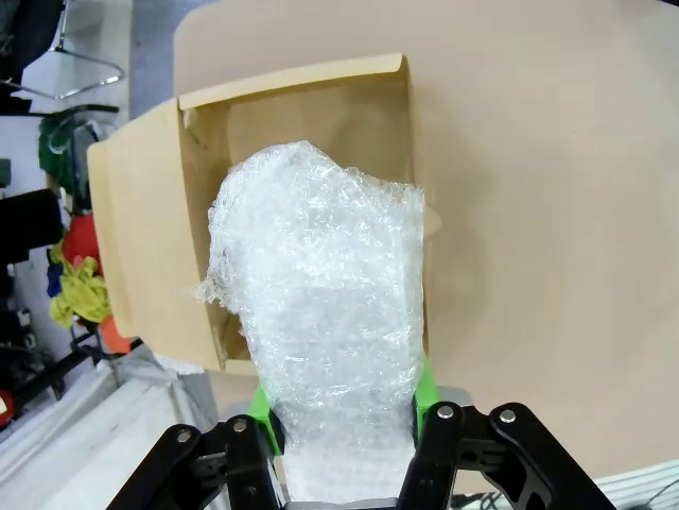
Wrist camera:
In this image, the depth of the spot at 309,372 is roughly five inches.
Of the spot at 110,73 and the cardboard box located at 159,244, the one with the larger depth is the spot at 110,73.
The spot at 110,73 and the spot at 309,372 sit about sixty-nine inches from each other.
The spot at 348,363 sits five inches from the camera.
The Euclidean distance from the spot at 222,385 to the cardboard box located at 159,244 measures eight inches.
